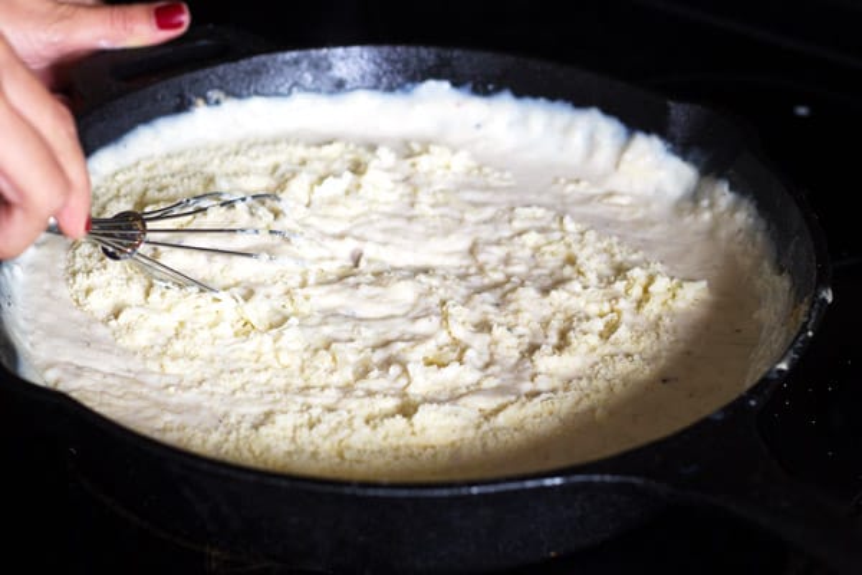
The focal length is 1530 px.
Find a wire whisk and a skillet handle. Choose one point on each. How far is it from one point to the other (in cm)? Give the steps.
Wire whisk: at (140, 232), depth ≈ 54.8 cm
Skillet handle: at (158, 62), depth ≈ 66.0 cm
Offset across the image ≈ 7.8 cm
Depth offset = 66.0 - 54.8 = 11.2 cm
Straight-line distance = √(offset across the image² + depth offset²) = √(7.8² + 11.2²) = 13.6 cm
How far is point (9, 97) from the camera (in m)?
0.462
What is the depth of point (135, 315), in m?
0.555
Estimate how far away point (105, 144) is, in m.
0.643
